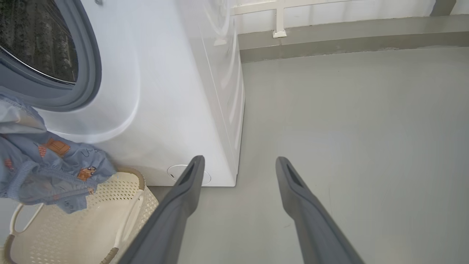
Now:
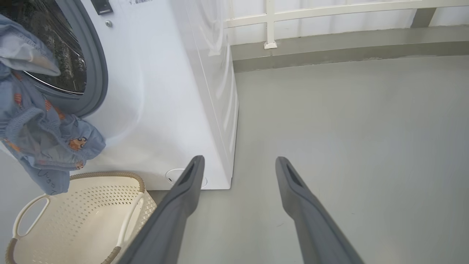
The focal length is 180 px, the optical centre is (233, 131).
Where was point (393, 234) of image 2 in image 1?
[411, 240]
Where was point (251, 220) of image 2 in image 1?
[257, 221]
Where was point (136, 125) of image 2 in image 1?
[133, 119]
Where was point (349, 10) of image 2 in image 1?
out of view
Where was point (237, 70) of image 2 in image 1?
[244, 61]
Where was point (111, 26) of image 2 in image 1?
[101, 4]
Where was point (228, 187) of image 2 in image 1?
[233, 184]
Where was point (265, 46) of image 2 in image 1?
[274, 34]
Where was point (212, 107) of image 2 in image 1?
[217, 100]
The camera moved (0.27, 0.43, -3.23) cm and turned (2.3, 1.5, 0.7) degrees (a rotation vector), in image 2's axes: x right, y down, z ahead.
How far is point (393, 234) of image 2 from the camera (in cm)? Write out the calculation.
Same point in image 1: (411, 240)
Lens distortion: too large to triangulate
Estimated depth ≈ 34.5 cm
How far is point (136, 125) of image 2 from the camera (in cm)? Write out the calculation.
Same point in image 1: (133, 119)
Lens distortion: small
Corrected for the turn = (133, 119) rotated by (-2.3, -1.5, -0.7) degrees = (127, 127)
Parallax in x = 127 - 136 = -9 px, too small to triangulate
Estimated depth ≈ 33.0 cm
